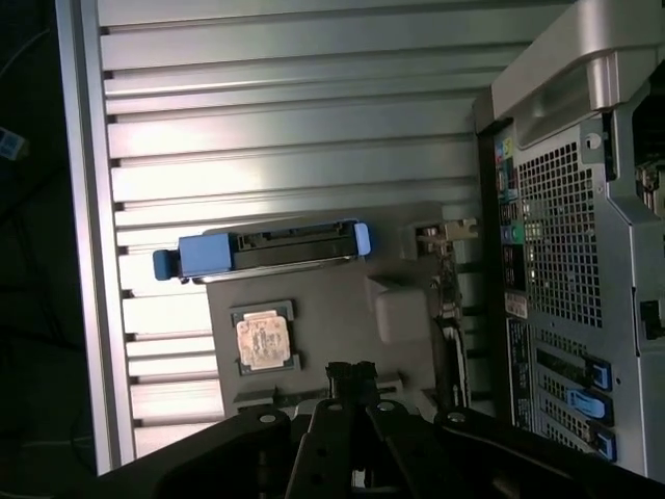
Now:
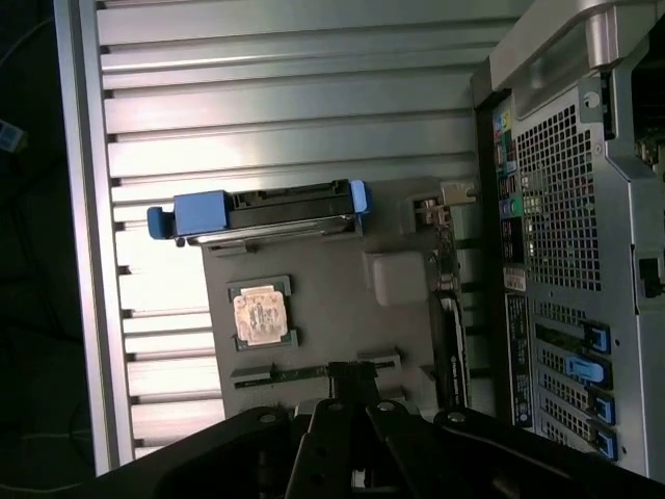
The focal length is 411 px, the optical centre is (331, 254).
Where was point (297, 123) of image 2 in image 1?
[300, 147]
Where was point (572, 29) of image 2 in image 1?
[573, 70]
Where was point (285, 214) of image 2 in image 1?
[289, 255]
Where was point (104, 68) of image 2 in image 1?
[107, 93]
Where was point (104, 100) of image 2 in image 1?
[107, 125]
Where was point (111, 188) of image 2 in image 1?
[115, 213]
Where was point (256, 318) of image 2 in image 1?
[259, 343]
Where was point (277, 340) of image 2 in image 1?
[280, 364]
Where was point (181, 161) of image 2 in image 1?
[184, 186]
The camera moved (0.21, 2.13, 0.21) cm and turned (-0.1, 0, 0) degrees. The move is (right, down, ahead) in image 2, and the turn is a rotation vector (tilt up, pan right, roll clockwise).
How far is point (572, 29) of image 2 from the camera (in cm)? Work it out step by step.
In image 1: (573, 70)
Lens distortion: small
Without the rotation = (573, 70) rotated by (0.1, 0, 0) degrees = (573, 69)
Shift in y = 69 - 29 = 40 px
Pixels from centre = 69 - 254 = -185 px
Depth = (focal length · move down - pixels from centre · move ahead) / shift = (411 · 2.13 - (-185) · 0.21) / 40 = (875.43 - (-38.85)) / 40 = 914.28 / 40 = 22.9 cm
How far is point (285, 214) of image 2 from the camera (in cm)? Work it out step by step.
In image 1: (289, 255)
Lens distortion: small
Without the rotation = (289, 255) rotated by (0.1, 0, 0) degrees = (289, 254)
Shift in y = 254 - 214 = 40 px
Pixels from centre = 254 - 254 = 0 px
Depth = (focal length · move down - pixels from centre · move ahead) / shift = (411 · 2.13 - 0 · 0.21) / 40 = (875.43 - 0) / 40 = 875.43 / 40 = 21.9 cm
